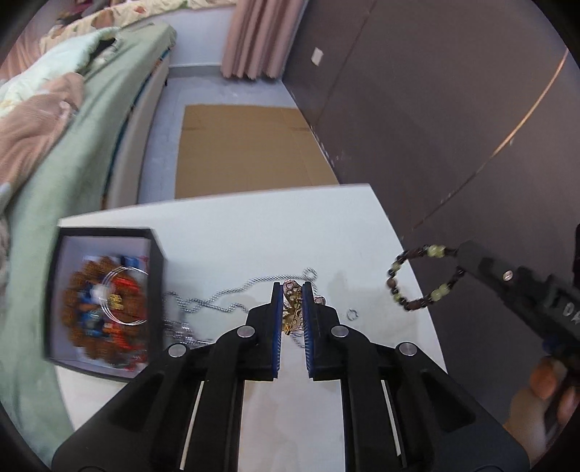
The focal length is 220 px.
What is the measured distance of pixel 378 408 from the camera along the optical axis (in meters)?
0.04

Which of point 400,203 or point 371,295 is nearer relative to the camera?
point 371,295

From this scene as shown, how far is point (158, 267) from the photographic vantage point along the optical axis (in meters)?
0.17

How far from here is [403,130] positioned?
2.000 ft

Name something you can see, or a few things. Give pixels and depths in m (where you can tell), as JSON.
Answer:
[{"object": "bead bracelet", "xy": [417, 276]}, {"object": "white table", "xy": [254, 225], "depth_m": 0.243}, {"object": "box", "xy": [156, 291], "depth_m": 0.153}, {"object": "silver chain", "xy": [232, 291]}, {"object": "gold butterfly pendant", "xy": [293, 309]}, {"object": "small loose ring", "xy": [352, 314]}]

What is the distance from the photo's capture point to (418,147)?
0.57 m

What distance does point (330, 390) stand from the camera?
0.18 m

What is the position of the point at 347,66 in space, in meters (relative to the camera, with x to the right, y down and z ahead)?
(0.257, -0.750, 0.776)

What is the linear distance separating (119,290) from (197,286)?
0.253ft

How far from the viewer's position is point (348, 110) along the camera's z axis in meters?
0.84

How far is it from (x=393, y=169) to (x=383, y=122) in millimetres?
178

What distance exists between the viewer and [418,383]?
44mm

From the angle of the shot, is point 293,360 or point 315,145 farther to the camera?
point 315,145

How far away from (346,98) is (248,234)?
0.89 meters

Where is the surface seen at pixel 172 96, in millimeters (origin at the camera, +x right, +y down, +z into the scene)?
(-725, -839, 1034)

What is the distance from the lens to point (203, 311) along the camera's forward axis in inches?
7.28

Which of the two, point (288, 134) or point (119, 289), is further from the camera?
point (288, 134)

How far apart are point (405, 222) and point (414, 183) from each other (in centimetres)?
13.3
